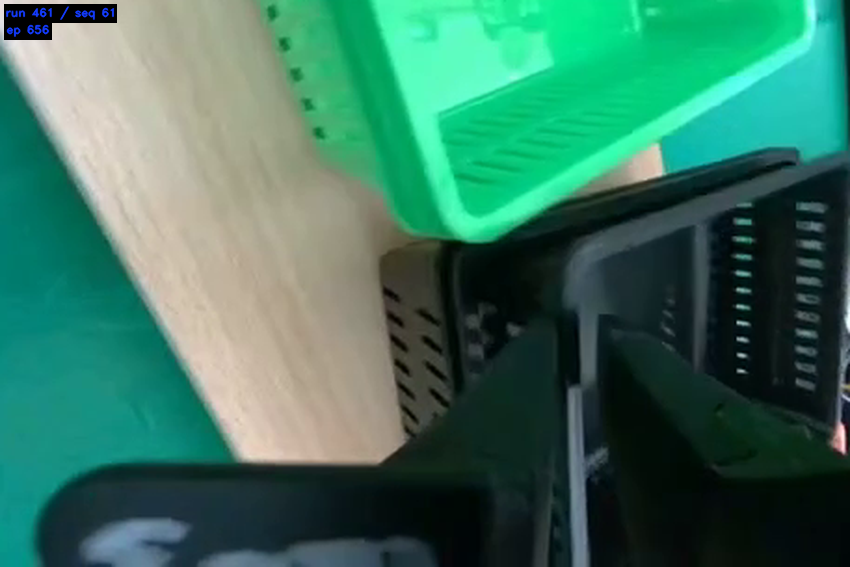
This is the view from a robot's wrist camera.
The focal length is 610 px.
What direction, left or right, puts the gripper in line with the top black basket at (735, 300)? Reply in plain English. Right!
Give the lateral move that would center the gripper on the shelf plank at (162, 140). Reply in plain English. About 9 centimetres left, I think.
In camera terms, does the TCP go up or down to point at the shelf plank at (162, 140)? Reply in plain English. Up in the wrist-cam view.
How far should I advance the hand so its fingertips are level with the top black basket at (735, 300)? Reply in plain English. 12 centimetres or so.
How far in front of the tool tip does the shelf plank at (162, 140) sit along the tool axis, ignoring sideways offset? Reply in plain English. 4 centimetres forward.
